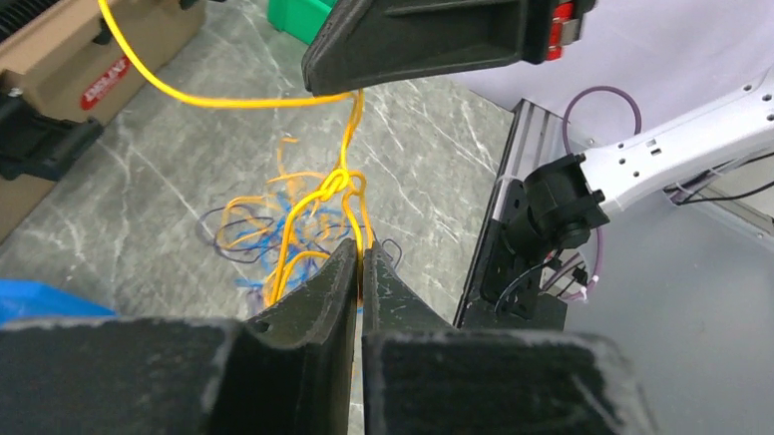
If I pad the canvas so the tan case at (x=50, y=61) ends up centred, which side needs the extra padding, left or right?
Left.

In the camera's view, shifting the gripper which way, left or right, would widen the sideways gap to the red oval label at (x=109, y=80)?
Right.

